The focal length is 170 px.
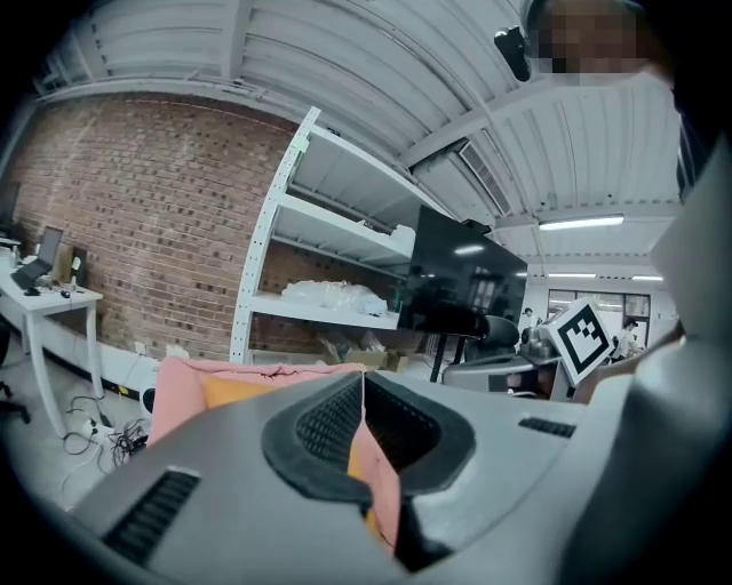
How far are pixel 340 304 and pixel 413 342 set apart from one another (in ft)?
5.154

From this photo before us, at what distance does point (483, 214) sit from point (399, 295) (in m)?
1.848

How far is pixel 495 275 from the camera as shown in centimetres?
110.6

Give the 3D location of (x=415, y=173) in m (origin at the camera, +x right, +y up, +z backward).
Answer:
(0.595, 1.375, -1.767)

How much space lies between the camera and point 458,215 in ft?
7.487

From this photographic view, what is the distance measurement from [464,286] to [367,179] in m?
0.918

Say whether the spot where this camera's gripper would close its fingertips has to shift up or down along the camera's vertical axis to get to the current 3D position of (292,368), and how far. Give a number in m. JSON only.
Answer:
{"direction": "down", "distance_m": 0.194}

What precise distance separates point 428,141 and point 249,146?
1686mm

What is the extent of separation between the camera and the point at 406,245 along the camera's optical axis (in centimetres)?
105.1

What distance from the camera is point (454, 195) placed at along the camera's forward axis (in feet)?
6.209

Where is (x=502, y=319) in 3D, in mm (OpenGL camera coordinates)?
(811, -177, -855)

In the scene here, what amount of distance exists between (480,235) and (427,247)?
1.614 ft

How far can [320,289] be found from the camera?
764 mm

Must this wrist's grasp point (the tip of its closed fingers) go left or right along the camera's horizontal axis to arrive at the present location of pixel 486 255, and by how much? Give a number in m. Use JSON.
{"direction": "right", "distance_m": 0.854}

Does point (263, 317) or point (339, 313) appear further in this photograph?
point (263, 317)

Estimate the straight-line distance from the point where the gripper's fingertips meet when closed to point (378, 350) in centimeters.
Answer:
83.2

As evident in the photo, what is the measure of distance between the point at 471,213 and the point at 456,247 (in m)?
1.698

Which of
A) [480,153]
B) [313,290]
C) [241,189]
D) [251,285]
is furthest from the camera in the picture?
[480,153]

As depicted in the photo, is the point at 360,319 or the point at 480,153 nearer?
the point at 360,319

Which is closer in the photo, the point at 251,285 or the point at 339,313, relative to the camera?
the point at 251,285

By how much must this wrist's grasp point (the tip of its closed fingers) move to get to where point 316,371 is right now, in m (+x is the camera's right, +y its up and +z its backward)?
(-0.172, -0.224, -0.427)

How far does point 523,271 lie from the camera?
1.219 metres

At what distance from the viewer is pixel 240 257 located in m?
1.053

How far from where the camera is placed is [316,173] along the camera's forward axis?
0.994 meters

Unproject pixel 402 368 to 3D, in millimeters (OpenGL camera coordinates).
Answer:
(281, -604, -1234)

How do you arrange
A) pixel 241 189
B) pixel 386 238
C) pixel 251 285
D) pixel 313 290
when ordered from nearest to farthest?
pixel 251 285, pixel 313 290, pixel 386 238, pixel 241 189

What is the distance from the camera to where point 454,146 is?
1.313 m
